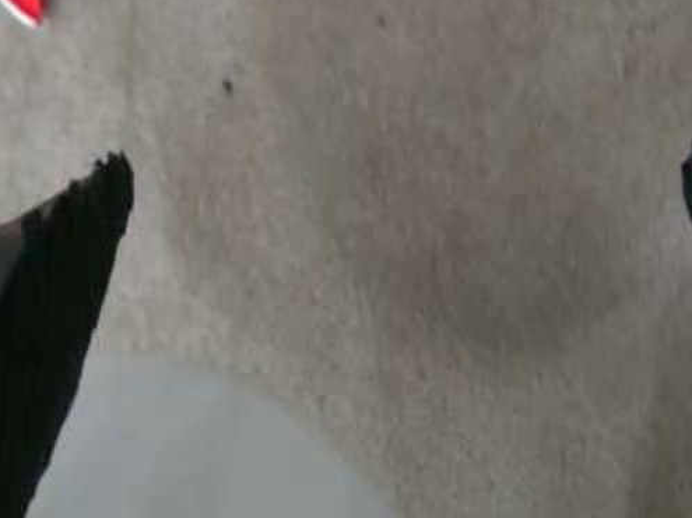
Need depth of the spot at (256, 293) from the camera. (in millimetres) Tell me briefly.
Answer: Roughly 378 mm.
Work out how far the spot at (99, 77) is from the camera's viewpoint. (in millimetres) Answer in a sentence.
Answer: Its depth is about 401 mm.
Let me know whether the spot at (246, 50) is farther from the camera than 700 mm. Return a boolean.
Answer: false
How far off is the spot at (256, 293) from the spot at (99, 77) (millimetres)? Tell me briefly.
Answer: Roughly 137 mm in a straight line.
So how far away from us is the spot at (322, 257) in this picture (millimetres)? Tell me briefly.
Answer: Roughly 355 mm from the viewpoint.
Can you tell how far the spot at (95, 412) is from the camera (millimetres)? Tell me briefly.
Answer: About 456 mm from the camera.
